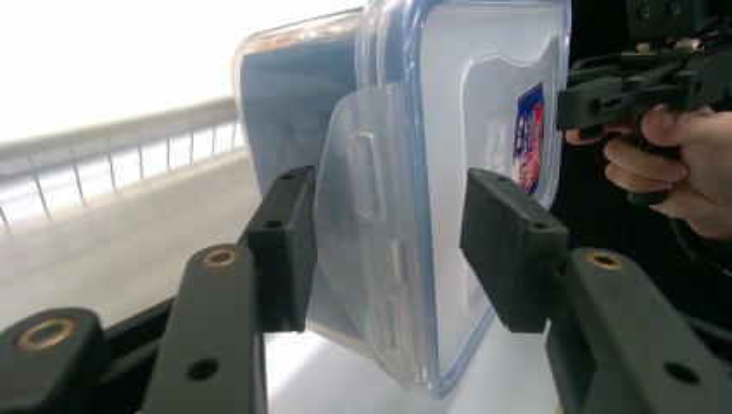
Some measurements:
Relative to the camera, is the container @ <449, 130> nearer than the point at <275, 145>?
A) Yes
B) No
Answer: A
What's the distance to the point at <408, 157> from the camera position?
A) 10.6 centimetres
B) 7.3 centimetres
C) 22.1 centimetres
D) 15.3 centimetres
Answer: A
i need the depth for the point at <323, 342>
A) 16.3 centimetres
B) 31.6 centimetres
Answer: B
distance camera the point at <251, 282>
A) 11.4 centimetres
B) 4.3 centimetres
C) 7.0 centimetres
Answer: C
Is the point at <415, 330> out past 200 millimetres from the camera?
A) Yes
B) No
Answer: B
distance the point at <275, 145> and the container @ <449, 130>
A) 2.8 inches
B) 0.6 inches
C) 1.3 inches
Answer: A
